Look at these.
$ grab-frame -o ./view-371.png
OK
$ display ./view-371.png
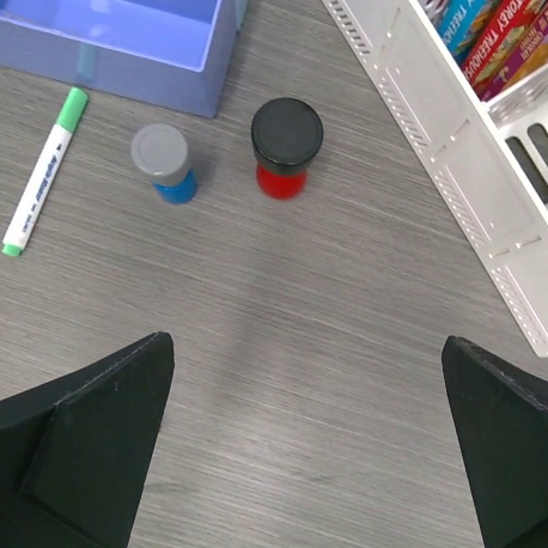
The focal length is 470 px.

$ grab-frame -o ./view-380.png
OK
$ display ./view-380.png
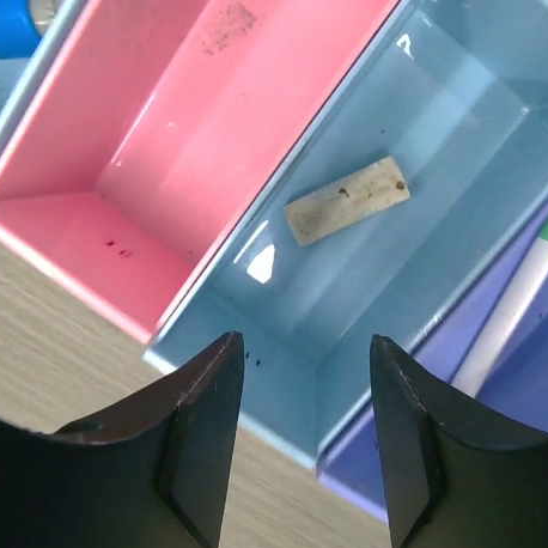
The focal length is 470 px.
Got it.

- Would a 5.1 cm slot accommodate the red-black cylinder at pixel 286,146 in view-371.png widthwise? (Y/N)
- Y
